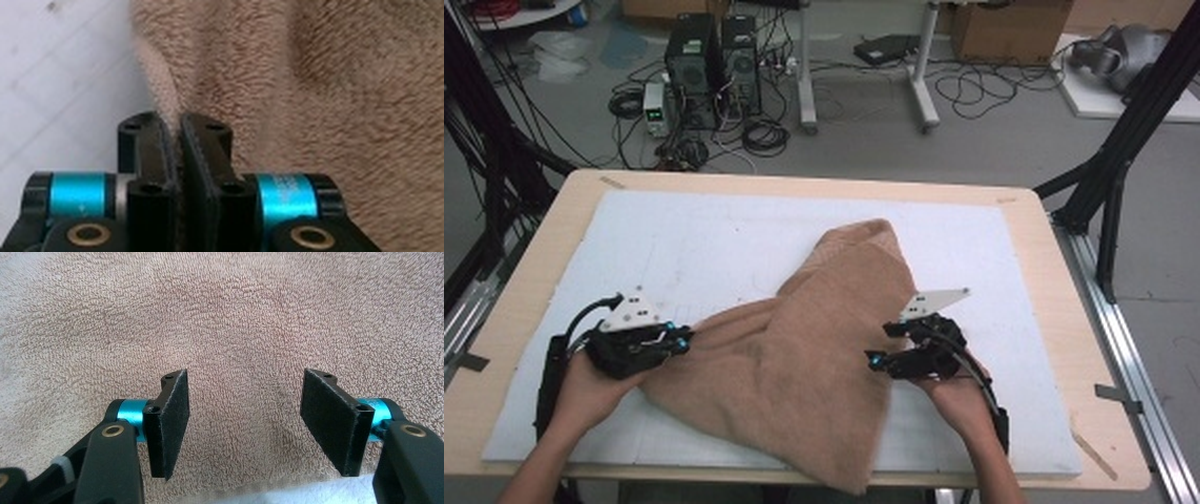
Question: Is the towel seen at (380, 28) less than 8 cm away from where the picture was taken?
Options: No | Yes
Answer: No

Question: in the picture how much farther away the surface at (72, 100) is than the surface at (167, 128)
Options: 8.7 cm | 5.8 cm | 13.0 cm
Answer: 5.8 cm

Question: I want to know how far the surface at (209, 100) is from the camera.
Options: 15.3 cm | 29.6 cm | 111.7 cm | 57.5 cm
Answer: 15.3 cm

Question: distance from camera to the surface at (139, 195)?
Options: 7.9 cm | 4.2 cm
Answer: 7.9 cm

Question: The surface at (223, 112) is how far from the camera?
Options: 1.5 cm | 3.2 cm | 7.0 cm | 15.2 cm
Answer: 15.2 cm

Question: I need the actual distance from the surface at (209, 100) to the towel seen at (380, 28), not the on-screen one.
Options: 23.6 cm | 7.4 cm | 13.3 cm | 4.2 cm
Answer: 7.4 cm

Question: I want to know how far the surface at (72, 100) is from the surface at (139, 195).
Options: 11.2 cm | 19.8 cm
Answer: 11.2 cm

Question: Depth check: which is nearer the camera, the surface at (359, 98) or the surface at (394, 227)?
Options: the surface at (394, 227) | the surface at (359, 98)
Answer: the surface at (394, 227)

